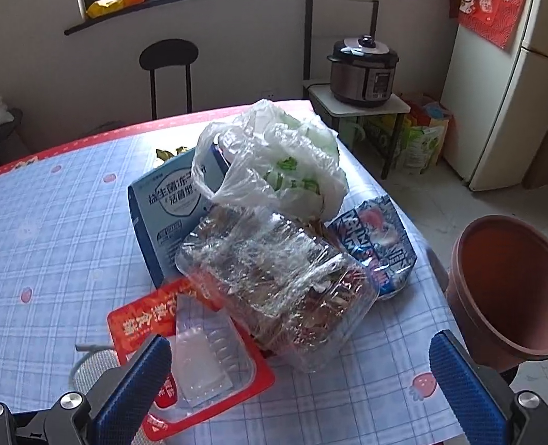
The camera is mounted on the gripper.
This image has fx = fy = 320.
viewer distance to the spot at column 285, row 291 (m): 0.262
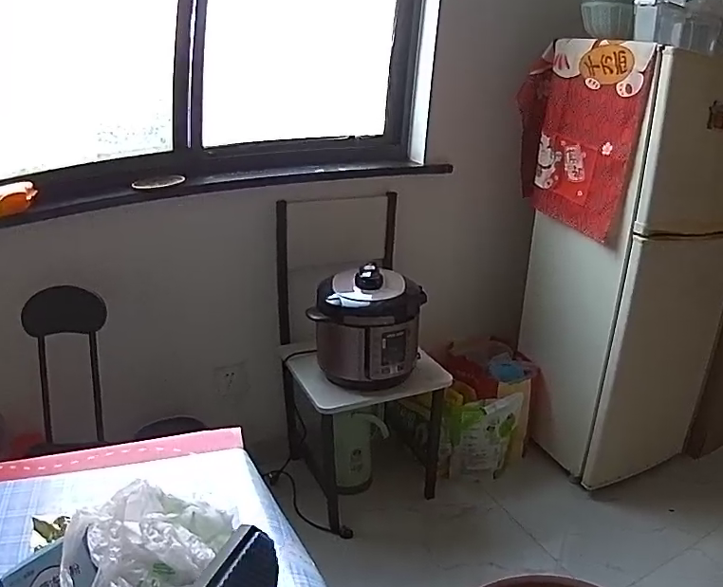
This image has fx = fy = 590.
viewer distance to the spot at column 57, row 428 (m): 1.532
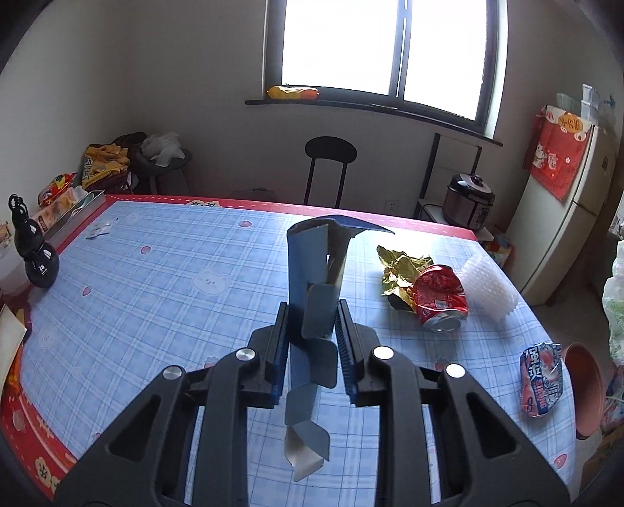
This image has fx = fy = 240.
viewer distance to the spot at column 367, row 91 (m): 1.101
